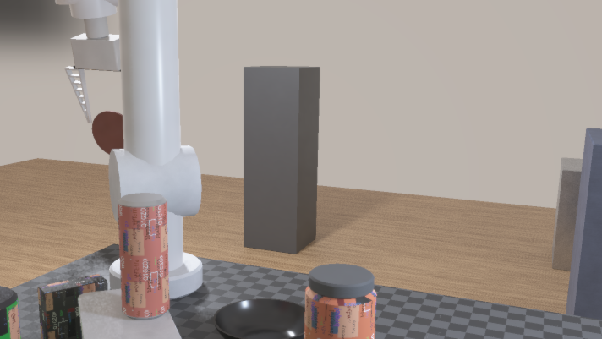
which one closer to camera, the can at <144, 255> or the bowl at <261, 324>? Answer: I'd say the can.
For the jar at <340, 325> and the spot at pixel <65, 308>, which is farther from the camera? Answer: I'd go with the spot at pixel <65, 308>.
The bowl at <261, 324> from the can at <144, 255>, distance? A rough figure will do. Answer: That's roughly 9 inches.
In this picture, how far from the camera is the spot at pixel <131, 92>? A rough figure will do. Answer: Roughly 35 inches.
